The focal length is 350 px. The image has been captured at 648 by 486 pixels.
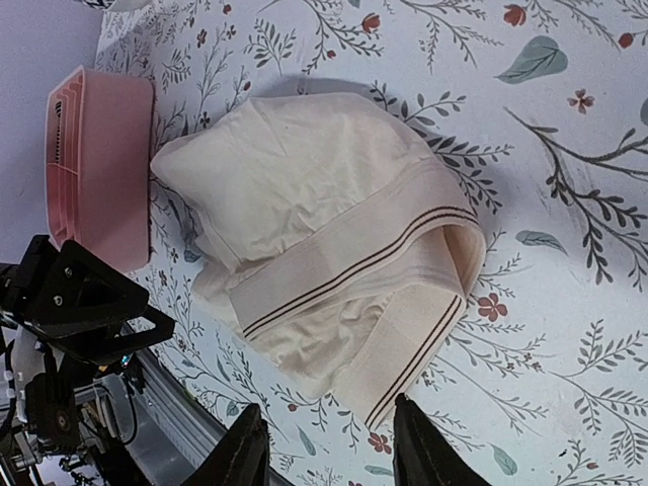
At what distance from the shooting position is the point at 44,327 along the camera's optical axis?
0.16m

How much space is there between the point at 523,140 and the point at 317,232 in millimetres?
120

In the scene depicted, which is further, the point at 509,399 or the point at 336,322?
the point at 336,322

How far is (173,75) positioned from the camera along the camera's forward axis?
0.950ft

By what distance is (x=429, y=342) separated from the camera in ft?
0.54

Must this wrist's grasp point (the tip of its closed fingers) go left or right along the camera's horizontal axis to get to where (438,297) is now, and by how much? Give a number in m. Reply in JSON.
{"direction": "right", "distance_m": 0.053}

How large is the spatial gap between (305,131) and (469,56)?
9.0 cm

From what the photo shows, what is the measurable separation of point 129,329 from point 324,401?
1.243ft

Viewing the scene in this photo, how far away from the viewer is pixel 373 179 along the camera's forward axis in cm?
16.7

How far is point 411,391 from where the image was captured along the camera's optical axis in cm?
18.1

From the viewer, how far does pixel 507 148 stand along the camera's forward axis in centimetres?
13.4

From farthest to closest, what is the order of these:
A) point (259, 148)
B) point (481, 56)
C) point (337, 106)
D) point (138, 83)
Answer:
1. point (138, 83)
2. point (259, 148)
3. point (337, 106)
4. point (481, 56)

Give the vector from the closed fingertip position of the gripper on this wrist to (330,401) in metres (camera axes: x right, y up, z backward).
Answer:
(0.002, -0.059, -0.129)

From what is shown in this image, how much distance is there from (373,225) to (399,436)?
10.2cm

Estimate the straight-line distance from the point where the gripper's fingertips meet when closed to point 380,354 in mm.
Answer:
94

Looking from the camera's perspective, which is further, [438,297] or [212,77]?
[212,77]

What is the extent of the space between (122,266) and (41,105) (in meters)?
0.44

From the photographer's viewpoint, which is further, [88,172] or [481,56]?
[88,172]

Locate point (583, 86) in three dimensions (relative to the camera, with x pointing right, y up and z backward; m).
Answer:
(0.108, 0.065, -0.107)

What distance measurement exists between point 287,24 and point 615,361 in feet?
0.87

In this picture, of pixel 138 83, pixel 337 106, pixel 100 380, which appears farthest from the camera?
pixel 100 380

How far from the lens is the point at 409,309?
170 mm

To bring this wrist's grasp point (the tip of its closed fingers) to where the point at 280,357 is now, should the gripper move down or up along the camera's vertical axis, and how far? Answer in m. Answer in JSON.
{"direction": "down", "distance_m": 0.024}

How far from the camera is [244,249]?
22.7 centimetres

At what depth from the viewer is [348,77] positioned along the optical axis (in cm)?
17.7

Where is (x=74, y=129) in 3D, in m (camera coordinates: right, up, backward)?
(-0.322, 0.143, -0.346)

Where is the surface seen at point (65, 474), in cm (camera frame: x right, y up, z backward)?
(-251.6, -225.6, -213.4)
